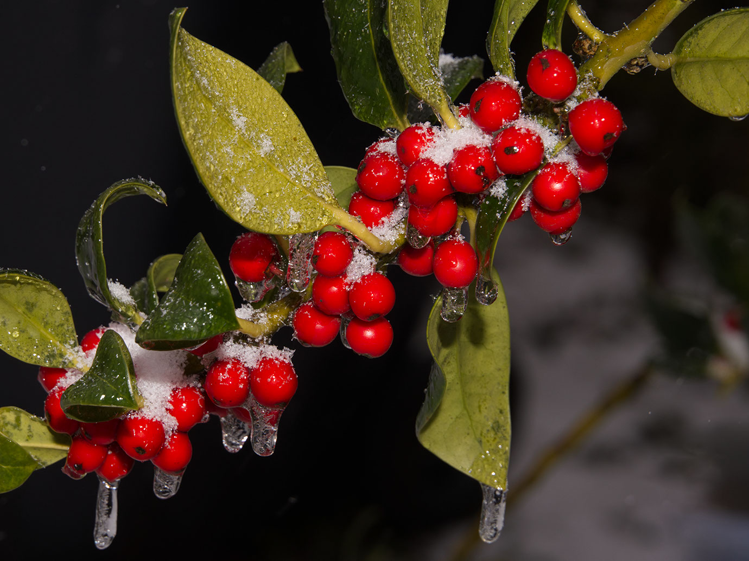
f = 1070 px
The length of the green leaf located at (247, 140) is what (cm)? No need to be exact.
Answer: 4
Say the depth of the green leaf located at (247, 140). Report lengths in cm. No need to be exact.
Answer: 18
